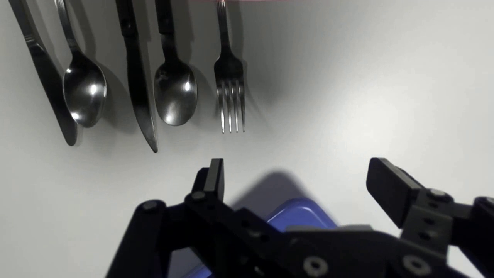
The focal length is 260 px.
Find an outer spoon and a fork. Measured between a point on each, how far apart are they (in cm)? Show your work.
Outer spoon: at (85, 90), depth ≈ 23.3 cm
Fork: at (229, 72), depth ≈ 24.0 cm
Difference across the image ≈ 12.8 cm
Depth difference = 24.0 - 23.3 = 0.7 cm
Distance = sqrt(difference across the image^2 + depth difference^2) = sqrt(12.8^2 + 0.7^2) = 12.8 cm
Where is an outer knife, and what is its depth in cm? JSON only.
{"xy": [49, 88], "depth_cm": 24.7}
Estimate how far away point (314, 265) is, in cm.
7.3
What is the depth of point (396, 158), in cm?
26.4
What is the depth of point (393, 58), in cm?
23.5
